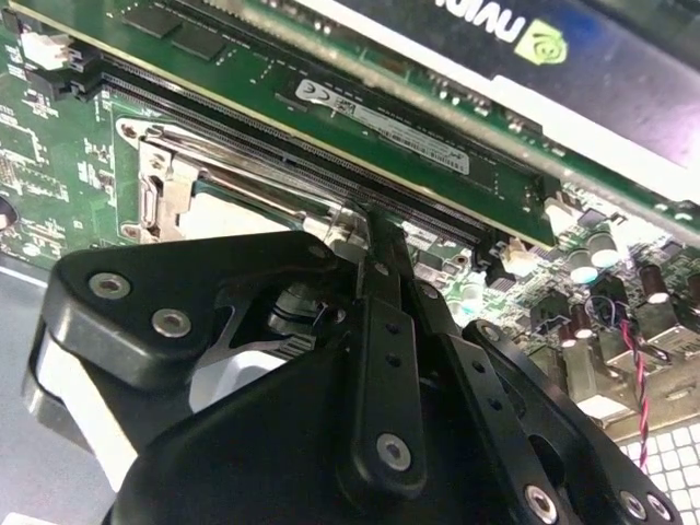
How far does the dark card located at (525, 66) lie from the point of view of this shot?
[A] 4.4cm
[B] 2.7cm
[A] 4.4cm
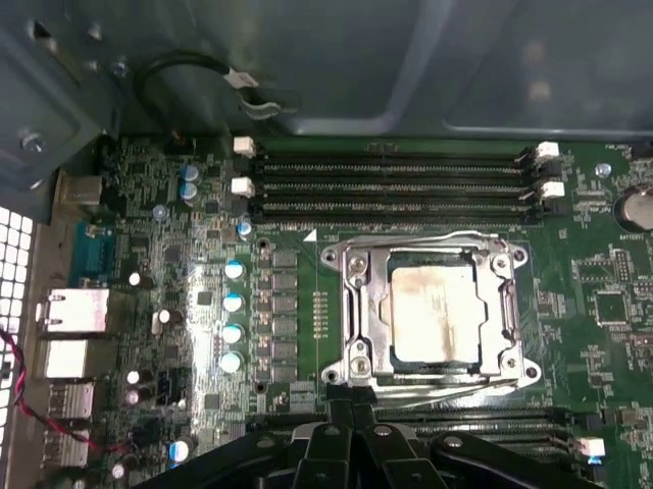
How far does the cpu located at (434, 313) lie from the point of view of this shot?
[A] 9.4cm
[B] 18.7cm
[B] 18.7cm
